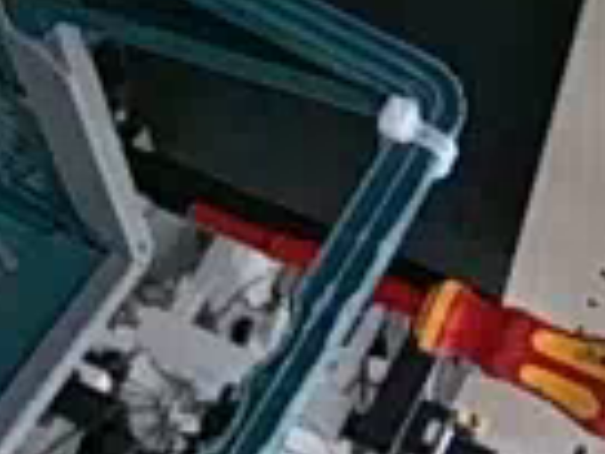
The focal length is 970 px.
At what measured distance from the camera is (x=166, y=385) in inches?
96.92

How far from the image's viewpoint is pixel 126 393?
7.663ft

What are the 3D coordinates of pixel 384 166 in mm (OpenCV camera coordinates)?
(17, -12, 195)

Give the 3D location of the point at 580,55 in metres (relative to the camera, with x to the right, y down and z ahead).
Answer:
(0.088, -0.055, 0.299)

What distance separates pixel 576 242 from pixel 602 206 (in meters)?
0.032

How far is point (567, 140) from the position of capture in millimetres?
335

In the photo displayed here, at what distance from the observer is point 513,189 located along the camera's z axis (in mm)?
451

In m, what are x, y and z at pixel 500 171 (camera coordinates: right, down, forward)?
(0.093, -0.026, 0.446)

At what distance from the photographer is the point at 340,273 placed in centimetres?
18.6

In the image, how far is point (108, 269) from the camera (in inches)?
14.02

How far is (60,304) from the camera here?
1.133 feet

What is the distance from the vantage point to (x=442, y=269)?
55.2 cm

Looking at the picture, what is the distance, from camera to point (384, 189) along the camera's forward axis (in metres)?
0.193
